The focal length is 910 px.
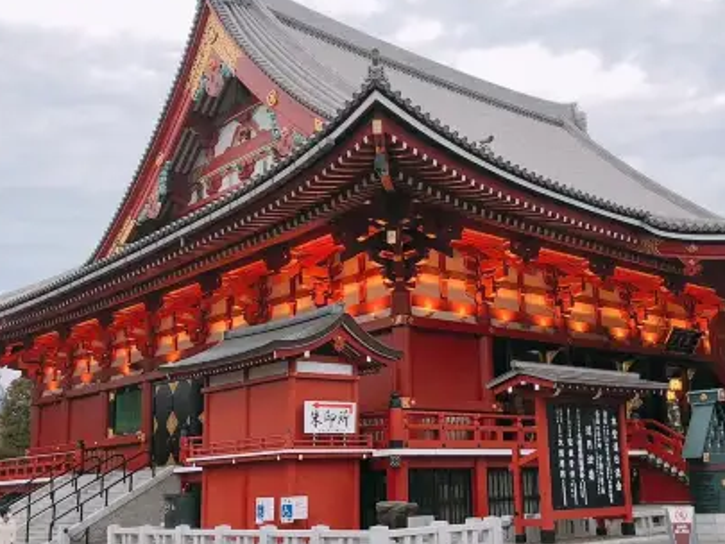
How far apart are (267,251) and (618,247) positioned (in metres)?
9.06

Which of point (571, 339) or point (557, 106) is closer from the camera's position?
point (571, 339)

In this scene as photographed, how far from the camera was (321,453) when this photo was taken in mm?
17644

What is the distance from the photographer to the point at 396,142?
55.9 feet

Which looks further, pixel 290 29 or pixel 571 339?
pixel 290 29

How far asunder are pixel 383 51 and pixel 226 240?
51.2 feet

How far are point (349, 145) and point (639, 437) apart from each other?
34.9 ft

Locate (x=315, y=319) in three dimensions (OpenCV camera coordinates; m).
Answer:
(-0.98, 1.02, 19.53)

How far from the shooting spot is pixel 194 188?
31.6m

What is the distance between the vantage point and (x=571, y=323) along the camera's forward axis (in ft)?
80.9

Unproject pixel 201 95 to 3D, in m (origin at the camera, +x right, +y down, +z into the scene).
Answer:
(-5.18, -5.70, 30.00)

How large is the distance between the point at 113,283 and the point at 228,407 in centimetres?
870

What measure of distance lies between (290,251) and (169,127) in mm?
9928

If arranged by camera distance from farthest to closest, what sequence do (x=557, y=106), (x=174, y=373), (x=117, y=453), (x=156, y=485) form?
(x=557, y=106) > (x=117, y=453) > (x=156, y=485) > (x=174, y=373)

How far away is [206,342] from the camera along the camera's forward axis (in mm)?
27466

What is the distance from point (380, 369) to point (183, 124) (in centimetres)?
1412

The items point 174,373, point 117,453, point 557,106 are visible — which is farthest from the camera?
point 557,106

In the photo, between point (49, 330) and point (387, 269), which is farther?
point (49, 330)

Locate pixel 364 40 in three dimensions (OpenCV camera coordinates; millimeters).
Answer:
(93, -9253, 36488)

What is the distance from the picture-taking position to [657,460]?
71.7ft

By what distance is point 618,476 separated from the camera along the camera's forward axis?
1769 centimetres

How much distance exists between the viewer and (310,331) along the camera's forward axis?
17.9 metres

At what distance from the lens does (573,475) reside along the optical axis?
16.9 metres
